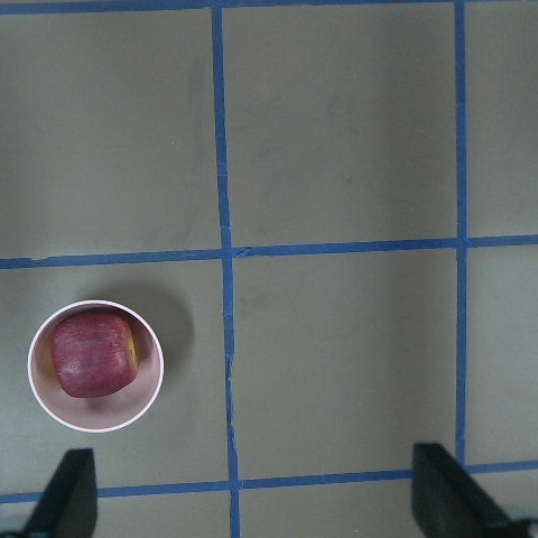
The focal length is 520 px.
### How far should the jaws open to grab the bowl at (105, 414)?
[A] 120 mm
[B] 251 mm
[A] 120 mm

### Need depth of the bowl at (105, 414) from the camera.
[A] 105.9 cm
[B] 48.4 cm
[B] 48.4 cm

